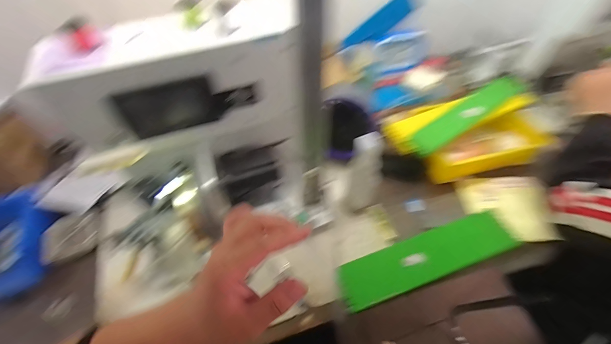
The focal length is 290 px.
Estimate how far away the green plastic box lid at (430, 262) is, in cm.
52.7
